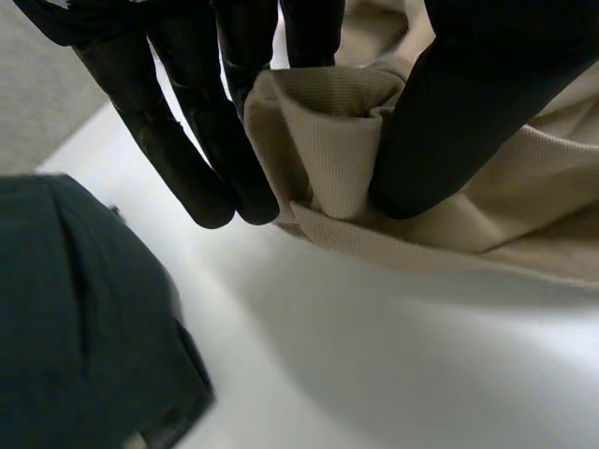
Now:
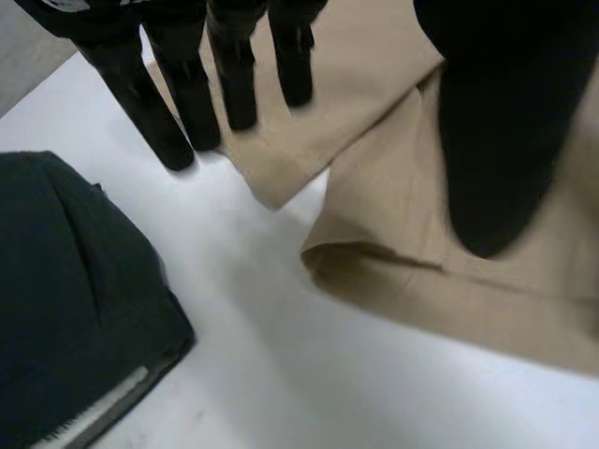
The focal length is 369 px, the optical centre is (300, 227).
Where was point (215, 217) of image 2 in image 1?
[242, 231]
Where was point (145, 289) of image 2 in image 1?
[147, 325]
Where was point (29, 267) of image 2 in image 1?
[7, 299]
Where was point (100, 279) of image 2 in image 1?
[93, 312]
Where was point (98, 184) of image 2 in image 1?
[115, 207]
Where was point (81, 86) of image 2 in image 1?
[117, 118]
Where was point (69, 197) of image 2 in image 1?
[72, 216]
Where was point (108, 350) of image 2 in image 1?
[89, 412]
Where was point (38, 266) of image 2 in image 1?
[19, 297]
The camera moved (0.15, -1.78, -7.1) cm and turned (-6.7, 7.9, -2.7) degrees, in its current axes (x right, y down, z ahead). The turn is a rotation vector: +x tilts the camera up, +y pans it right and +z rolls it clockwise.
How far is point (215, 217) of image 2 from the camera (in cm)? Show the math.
Match in image 1: (242, 231)
Lens distortion: small
With the camera's turn undone = (242, 231) rotated by (6.7, -7.9, 2.7) degrees = (189, 183)
Shift in y = 183 - 217 = -34 px
Pixels from centre = 183 - 227 = -44 px
Depth = (focal length * move down - pixels from centre * move ahead) / shift = (369 * (-1.78) - (-44) * (-7.1)) / (-34) = (-656.82 - 312.4) / (-34) = -969.22 / (-34) = 28.5 cm
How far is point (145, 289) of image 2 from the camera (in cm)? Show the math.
Match in image 1: (147, 325)
Lens distortion: small
With the camera's turn undone = (147, 325) rotated by (6.7, -7.9, 2.7) degrees = (84, 276)
Shift in x = 84 - 145 = -61 px
Pixels from centre = 84 - 300 = -216 px
Depth = (focal length * move right - pixels from centre * move ahead) / shift = (369 * 0.15 - (-216) * (-7.1)) / (-61) = (55.35 - 1533.6) / (-61) = -1478.25 / (-61) = 24.2 cm
